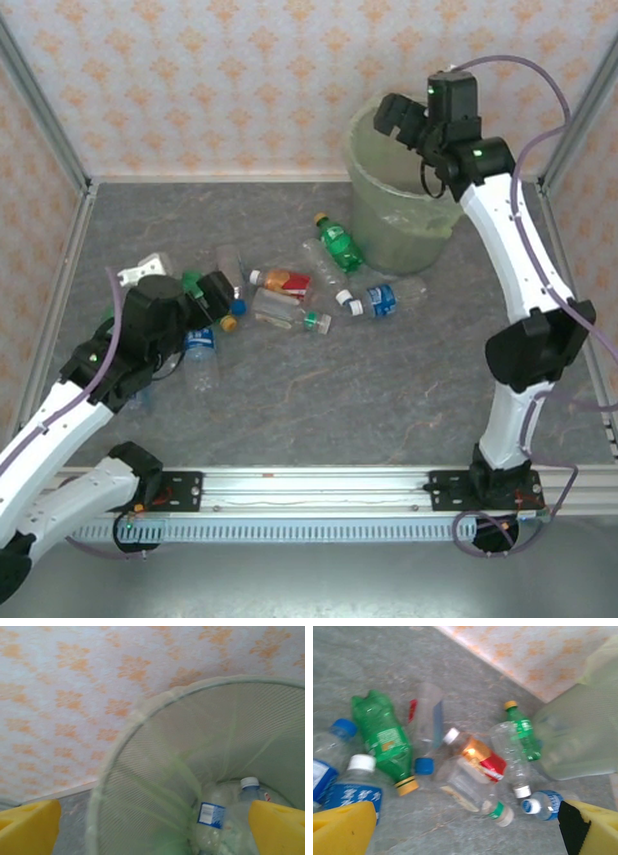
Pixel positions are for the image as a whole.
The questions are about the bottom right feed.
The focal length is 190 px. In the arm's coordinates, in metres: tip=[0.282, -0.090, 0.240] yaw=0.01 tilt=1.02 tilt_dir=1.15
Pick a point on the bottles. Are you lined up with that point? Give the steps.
Bottles: at (384, 738)
Spot straight below the gripper: (378, 822)
Error right in the picture ≈ -0.021 m (measured parallel to the ground, though from here the point appears right of the landing spot)
Error up in the picture ≈ 0.106 m
Picture right, in the arm's axes = (cos(yaw), sin(yaw)) = (cos(0.01), sin(0.01)) = (1.000, 0.010)
Picture up, in the arm's axes = (-sin(yaw), cos(yaw)) = (-0.010, 1.000)
Move = error right · picture right + error up · picture up = -0.021 · (1.000, 0.010) + 0.106 · (-0.010, 1.000) = (-0.022, 0.106) m
Goal = tip + move = (0.282, -0.090) + (-0.022, 0.106) = (0.260, 0.016) m
Length of the move = √((-0.022)² + 0.106²) = 0.108 m
Lined up (within 0.02 m)? 0.108 ≥ 0.02, so no
